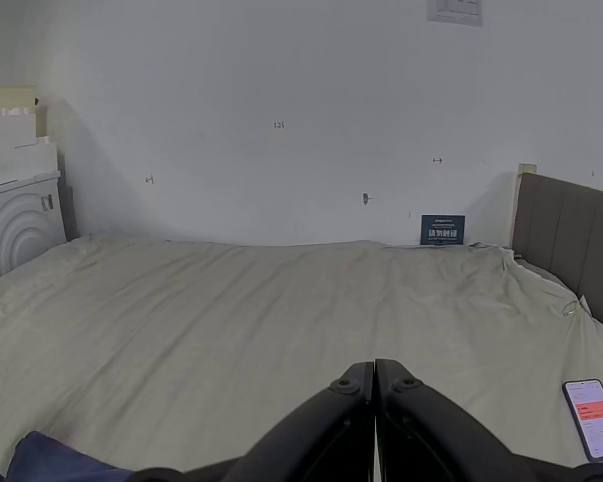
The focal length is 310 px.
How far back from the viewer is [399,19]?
3.074 feet

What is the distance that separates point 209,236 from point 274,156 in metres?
0.453

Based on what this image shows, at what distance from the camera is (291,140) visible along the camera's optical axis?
1.165 m

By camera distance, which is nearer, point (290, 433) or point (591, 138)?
point (290, 433)

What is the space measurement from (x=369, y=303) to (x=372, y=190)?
21.92 inches

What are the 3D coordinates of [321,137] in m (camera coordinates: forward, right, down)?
(1.136, 0.066, -0.387)

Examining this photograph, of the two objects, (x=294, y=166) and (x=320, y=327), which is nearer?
(x=320, y=327)

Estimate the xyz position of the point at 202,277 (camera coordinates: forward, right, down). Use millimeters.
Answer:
(934, -306, 111)

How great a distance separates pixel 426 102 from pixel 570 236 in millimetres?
706

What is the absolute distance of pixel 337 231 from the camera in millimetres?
1226

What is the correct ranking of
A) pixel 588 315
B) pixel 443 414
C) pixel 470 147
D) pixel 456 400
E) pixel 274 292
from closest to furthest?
pixel 443 414
pixel 456 400
pixel 588 315
pixel 274 292
pixel 470 147

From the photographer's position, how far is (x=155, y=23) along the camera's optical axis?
3.720 feet

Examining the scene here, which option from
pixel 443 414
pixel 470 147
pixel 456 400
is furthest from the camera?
pixel 470 147

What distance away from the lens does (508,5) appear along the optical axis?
801 millimetres

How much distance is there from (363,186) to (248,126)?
0.516 meters

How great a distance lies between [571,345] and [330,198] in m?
0.949

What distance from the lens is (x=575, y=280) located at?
55.1 cm

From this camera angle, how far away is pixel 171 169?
4.299ft

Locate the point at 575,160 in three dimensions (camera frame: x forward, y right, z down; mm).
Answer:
(912, 1115, -337)

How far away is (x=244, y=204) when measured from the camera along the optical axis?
1.279 m

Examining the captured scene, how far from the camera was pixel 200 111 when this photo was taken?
1208mm

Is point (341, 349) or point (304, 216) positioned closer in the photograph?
point (341, 349)

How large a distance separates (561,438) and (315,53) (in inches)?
51.22
